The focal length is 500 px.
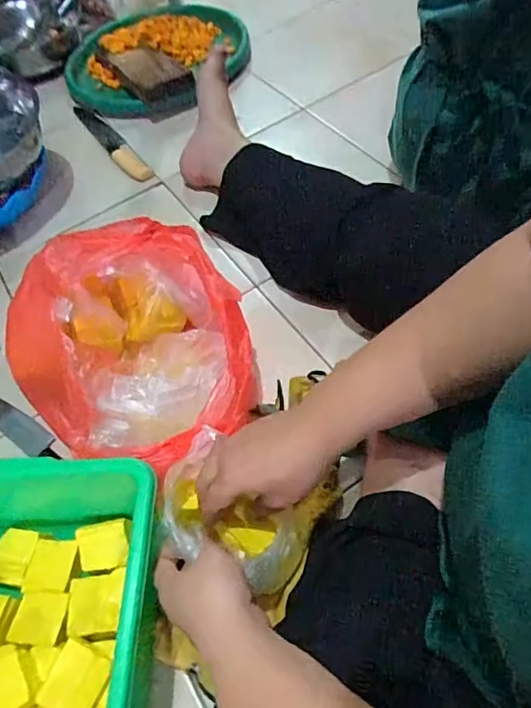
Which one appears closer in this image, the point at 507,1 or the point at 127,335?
the point at 507,1

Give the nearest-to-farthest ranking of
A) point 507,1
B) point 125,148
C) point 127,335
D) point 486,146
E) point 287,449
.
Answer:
point 287,449 → point 507,1 → point 486,146 → point 127,335 → point 125,148

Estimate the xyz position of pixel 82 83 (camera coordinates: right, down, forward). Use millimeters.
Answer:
(-373, -549, 1008)

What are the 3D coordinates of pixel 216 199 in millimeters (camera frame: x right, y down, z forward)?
(-78, -245, 785)

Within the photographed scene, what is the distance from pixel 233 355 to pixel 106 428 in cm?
14.7

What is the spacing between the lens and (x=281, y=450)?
15.27 inches

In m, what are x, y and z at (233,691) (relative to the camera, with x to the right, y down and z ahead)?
(-0.019, 0.200, 0.295)

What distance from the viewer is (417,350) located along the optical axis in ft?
1.202

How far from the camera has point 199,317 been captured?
2.057 ft

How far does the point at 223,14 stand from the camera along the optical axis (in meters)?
1.038

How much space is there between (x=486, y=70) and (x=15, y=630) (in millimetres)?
703

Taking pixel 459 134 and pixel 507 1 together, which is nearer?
pixel 507 1

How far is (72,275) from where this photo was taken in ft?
1.647

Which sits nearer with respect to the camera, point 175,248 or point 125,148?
point 175,248

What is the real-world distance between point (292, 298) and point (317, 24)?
0.612 m

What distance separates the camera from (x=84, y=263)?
1.647 feet

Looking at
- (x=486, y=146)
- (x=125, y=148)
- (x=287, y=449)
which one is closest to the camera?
(x=287, y=449)

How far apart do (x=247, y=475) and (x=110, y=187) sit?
62.9 centimetres

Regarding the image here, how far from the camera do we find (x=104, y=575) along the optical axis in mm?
477

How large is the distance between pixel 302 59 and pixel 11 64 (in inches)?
23.66

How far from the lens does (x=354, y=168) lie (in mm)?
842

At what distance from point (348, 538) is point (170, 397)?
211mm

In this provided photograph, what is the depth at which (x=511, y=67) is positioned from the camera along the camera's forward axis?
0.477 m
